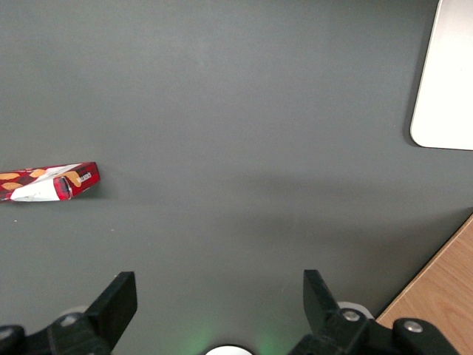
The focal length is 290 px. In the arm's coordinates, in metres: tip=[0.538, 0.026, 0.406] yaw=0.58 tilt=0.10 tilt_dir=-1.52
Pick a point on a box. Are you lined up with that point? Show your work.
Box: at (56, 183)
Where the gripper would land: (241, 156)
Error right in the image ≈ -0.308 m
Error up in the image ≈ -0.027 m
Image right, in the arm's axes = (cos(yaw), sin(yaw)) = (cos(0.58), sin(0.58)) = (0.836, 0.548)
Image up, in the arm's axes = (-sin(yaw), cos(yaw)) = (-0.548, 0.836)
Move = error right × image right + error up × image up = -0.308 × (0.836, 0.548) + (-0.027) × (-0.548, 0.836) = (-0.243, -0.191) m
New position = tip + move = (0.538, 0.026) + (-0.243, -0.191) = (0.295, -0.165) m
Length of the move = √((-0.243)² + (-0.191)²) = 0.309 m
Lined up (within 0.02 m)? 0.309 ≥ 0.02, so no
